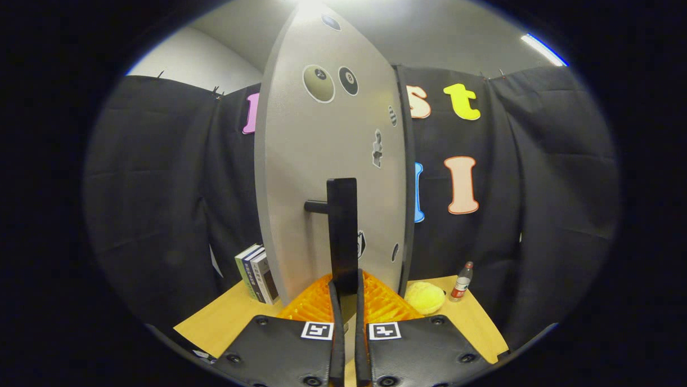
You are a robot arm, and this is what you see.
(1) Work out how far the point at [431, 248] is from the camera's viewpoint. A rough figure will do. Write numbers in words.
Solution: seventy-one centimetres
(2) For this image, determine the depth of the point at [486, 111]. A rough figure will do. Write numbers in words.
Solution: fifty-seven centimetres
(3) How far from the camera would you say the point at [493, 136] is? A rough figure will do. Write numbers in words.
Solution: fifty-eight centimetres
